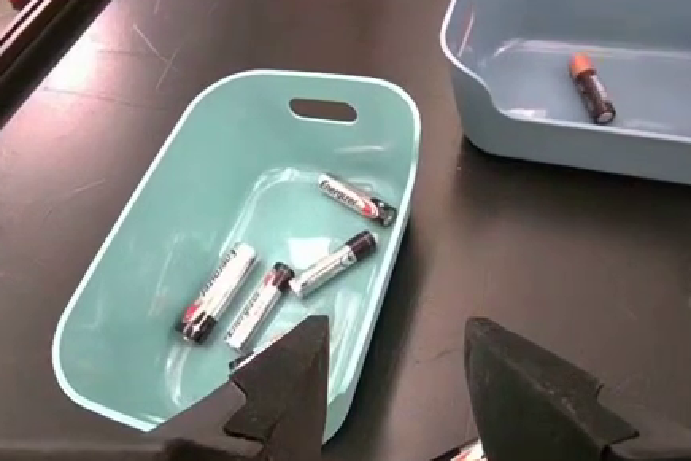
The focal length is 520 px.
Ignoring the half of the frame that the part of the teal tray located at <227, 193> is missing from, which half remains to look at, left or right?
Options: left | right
left
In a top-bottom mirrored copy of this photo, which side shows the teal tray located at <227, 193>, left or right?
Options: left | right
left
